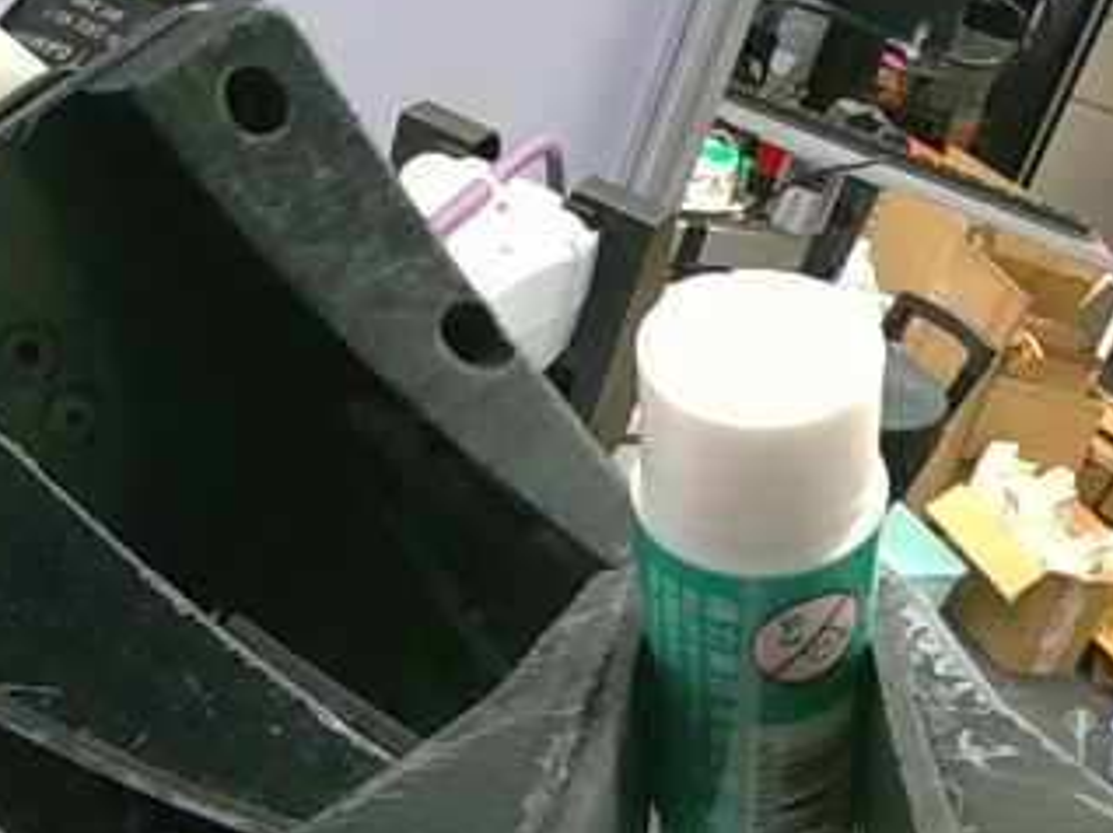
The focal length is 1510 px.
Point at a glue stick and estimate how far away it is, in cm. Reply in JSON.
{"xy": [761, 614], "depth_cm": 11.3}
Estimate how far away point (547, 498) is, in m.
0.16
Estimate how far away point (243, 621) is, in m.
0.16
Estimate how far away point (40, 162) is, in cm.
15.5
